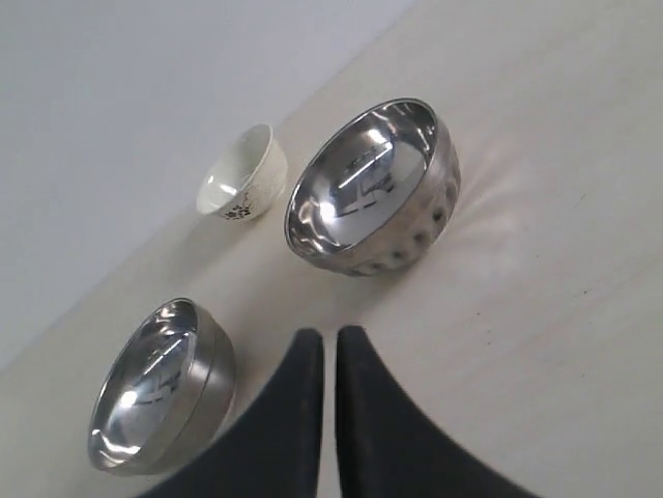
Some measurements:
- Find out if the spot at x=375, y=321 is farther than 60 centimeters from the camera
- No
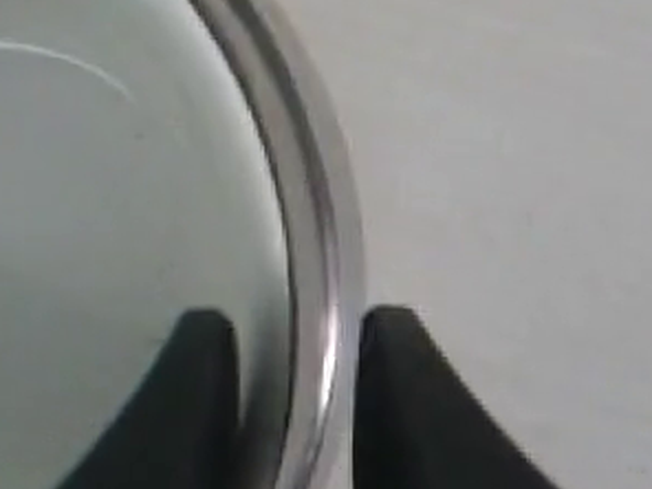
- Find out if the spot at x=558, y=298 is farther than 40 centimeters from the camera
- No
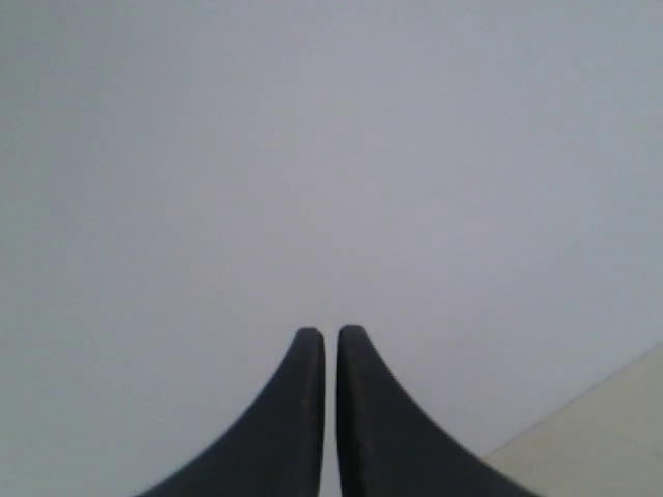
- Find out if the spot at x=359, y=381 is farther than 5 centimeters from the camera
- Yes
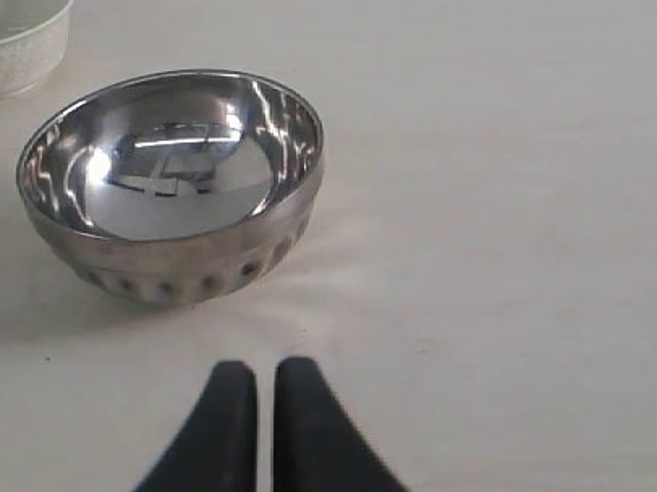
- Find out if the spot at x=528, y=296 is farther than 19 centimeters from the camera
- Yes
